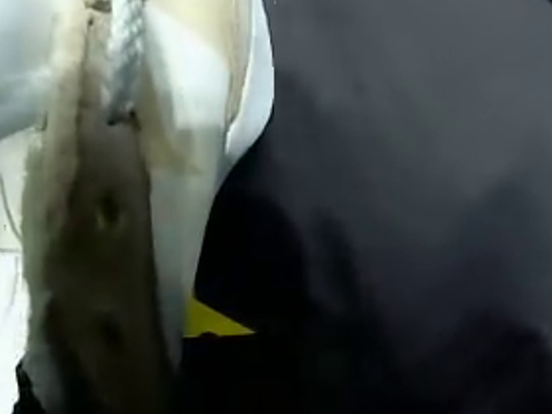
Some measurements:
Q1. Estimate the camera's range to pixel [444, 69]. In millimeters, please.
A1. That's 229 millimeters.

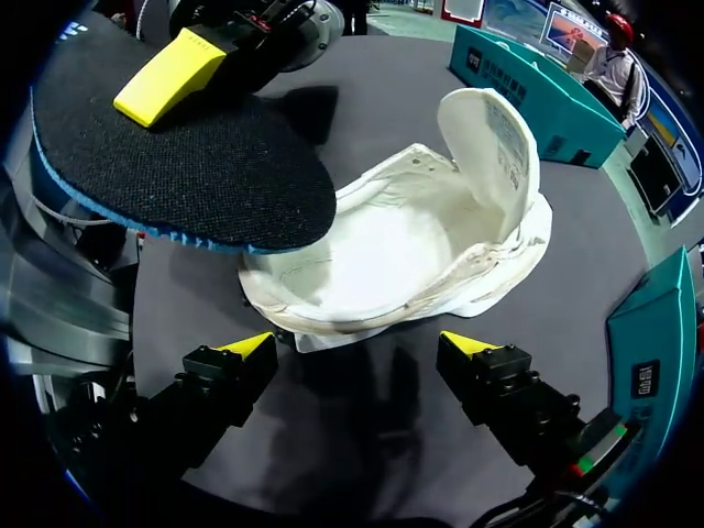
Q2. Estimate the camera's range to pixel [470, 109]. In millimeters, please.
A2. That's 85 millimeters.

